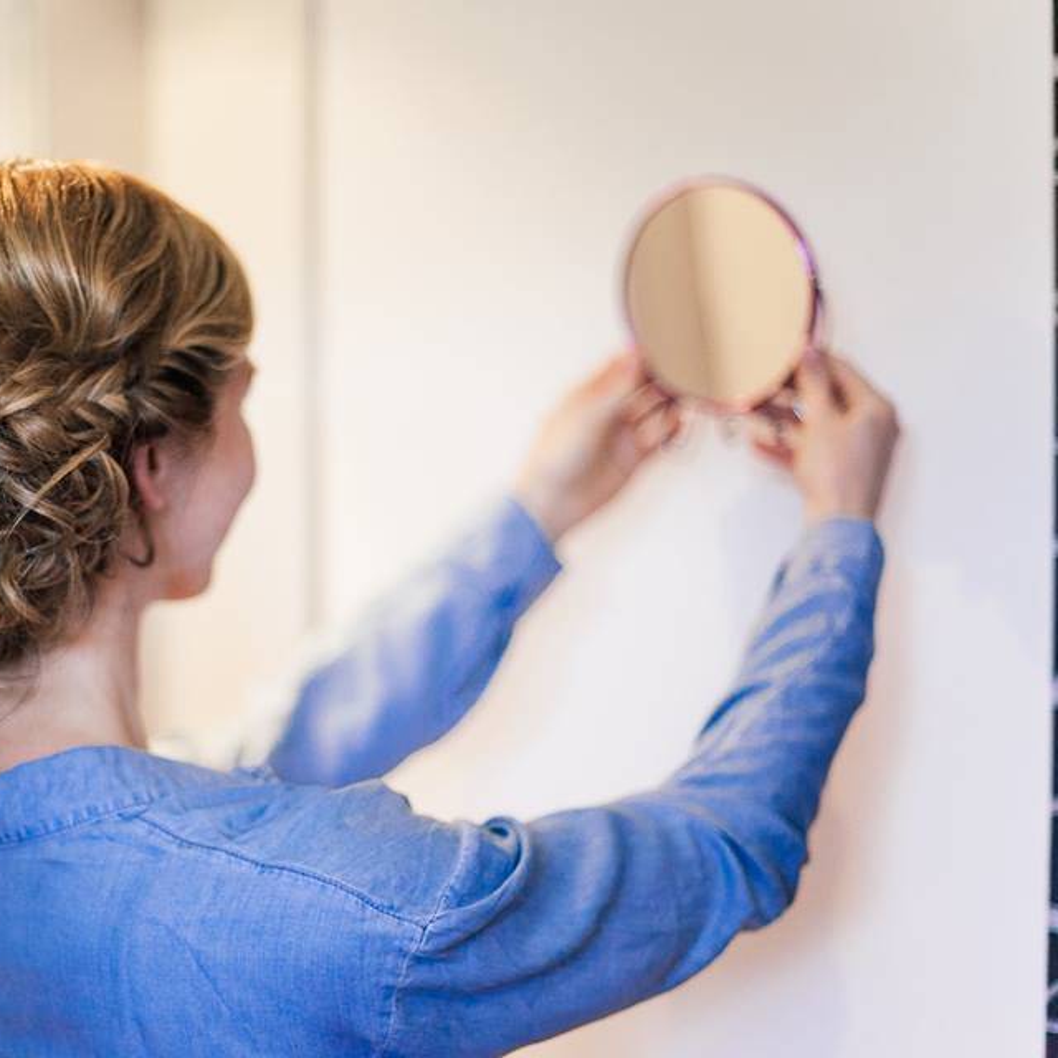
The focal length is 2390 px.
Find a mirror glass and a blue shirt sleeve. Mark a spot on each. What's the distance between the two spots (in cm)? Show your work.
Mirror glass: pixel (719, 295), depth ≈ 138.5 cm
Blue shirt sleeve: pixel (414, 653), depth ≈ 151.5 cm
Gap across the image ≈ 27.3 cm
Depth gap = 151.5 - 138.5 = 13.0 cm
Total distance = √(gap across the image² + depth gap²) = √(27.3² + 13.0²) = 30.2 cm
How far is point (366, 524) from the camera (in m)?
1.702
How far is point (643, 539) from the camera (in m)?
1.523
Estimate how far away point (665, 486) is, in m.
1.510
